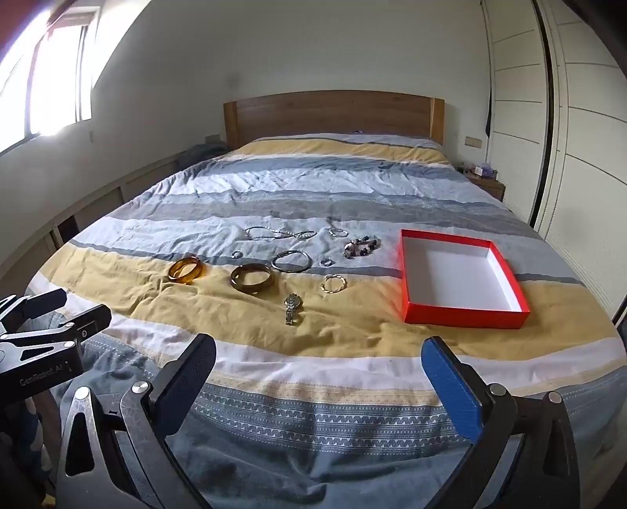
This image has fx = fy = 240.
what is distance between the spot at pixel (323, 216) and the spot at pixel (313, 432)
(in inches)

19.5 in or so.

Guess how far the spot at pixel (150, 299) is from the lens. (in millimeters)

Depth: 350 mm.

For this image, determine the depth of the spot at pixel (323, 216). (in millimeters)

The camera is 596 mm from the spot at pixel (323, 216).

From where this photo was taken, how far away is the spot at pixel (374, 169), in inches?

41.9 in or so.

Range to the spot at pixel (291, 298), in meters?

It's roughly 0.358 m from the lens.

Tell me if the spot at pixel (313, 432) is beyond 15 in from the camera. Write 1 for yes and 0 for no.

0

